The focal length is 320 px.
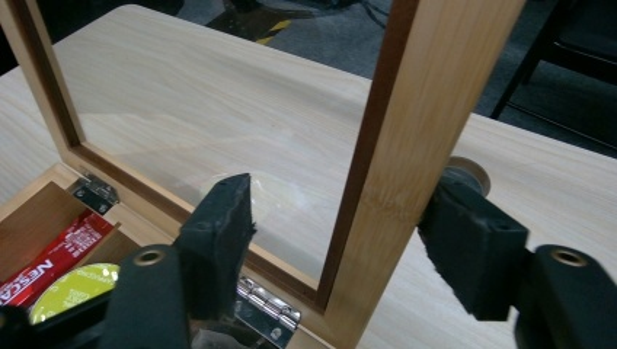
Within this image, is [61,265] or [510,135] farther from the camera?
[510,135]

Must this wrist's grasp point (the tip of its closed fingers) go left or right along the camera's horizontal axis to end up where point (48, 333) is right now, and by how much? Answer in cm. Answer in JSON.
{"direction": "left", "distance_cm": 6.1}

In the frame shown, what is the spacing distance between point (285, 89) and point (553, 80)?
1.33 metres

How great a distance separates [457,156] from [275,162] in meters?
0.17

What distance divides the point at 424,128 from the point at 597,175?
307 millimetres

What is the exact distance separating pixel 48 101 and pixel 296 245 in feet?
0.61

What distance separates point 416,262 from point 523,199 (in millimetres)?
110

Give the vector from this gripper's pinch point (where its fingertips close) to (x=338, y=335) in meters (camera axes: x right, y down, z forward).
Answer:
(0.005, 0.065, 0.027)

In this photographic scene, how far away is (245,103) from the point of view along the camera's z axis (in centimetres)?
34.7

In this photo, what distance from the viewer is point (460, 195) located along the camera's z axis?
0.256 feet

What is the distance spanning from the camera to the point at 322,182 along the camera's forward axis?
0.28m

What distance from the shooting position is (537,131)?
1084 mm

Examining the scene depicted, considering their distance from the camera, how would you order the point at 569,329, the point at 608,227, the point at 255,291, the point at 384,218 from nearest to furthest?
1. the point at 569,329
2. the point at 384,218
3. the point at 255,291
4. the point at 608,227

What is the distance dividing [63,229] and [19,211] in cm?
3.3

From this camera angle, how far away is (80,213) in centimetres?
23.4

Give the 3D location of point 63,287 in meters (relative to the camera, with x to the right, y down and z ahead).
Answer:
(-0.129, 0.060, 0.165)

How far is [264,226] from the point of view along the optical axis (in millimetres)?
263

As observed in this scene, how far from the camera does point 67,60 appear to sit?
1.362 ft

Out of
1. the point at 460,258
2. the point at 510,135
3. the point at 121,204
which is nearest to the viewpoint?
the point at 460,258

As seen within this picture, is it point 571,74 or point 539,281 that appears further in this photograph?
point 571,74

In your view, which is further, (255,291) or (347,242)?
(255,291)

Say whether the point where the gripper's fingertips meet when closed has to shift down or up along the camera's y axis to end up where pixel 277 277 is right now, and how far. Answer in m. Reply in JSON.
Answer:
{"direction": "down", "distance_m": 0.042}

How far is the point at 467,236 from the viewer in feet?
0.23

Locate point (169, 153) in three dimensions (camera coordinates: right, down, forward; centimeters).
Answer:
(-13.8, -2.1, 31.4)

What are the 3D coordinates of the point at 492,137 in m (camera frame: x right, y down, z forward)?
(0.177, -0.035, 0.301)

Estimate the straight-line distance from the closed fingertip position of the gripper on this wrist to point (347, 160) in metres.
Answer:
0.19

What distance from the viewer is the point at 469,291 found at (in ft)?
0.24
